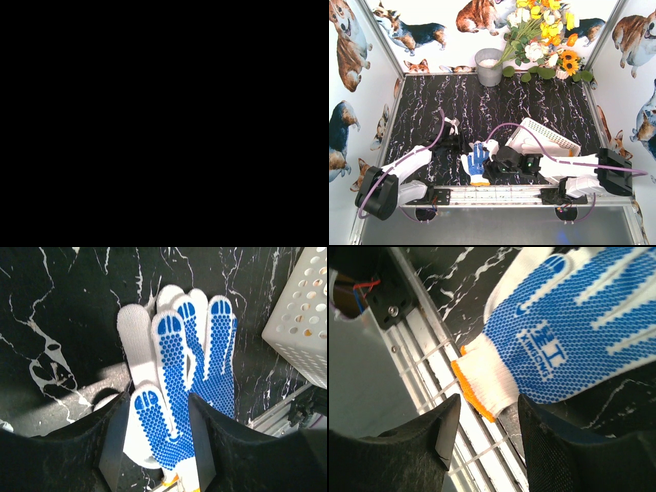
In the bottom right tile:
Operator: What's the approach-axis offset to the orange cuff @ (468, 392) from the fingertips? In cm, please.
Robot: About 3.3 cm along the axis.
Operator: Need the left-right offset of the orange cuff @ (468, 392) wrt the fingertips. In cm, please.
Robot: Estimate: 2.2 cm to the left.
